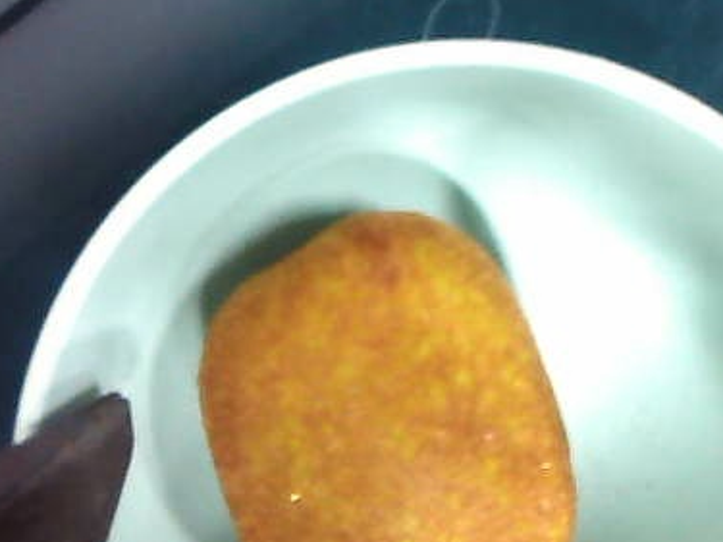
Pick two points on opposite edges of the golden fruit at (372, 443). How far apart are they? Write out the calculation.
Physical span: about 5.3 cm
Edges: (224, 493), (550, 384)
Apparent span = sqrt((550 - 224)^2 + (493 - 384)^2) = 344 px
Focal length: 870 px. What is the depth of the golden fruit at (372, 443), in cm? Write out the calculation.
Depth = focal length * physical span / apparent span = 870 * 5.3 / 344 = 13.4 cm
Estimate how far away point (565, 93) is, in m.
0.128
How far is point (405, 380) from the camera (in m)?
0.130
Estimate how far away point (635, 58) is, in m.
0.175
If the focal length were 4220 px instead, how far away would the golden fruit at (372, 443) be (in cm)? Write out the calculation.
Depth = focal length * physical span / apparent span = 4220 * 5.3 / 344 = 65.0 cm
